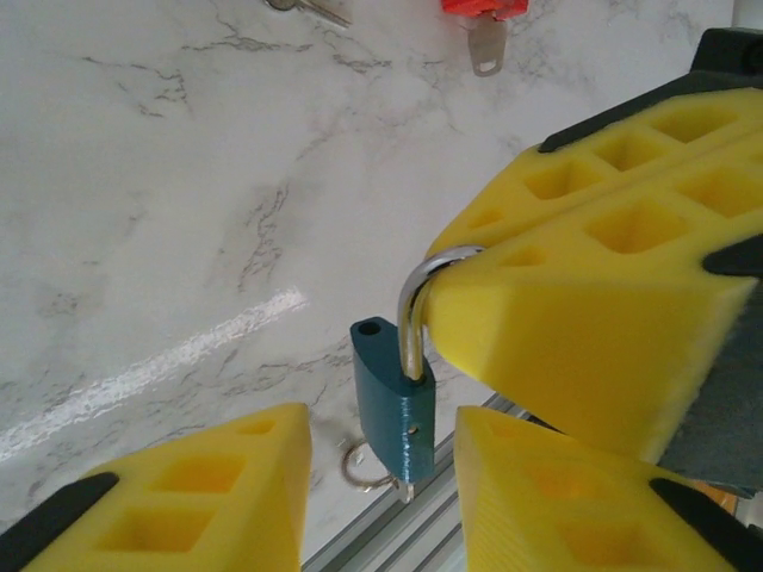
TCP delta to the teal metal padlock near <391, 405>: 0.1 centimeters right, 1.3 centimeters up, 0.6 centimeters back.
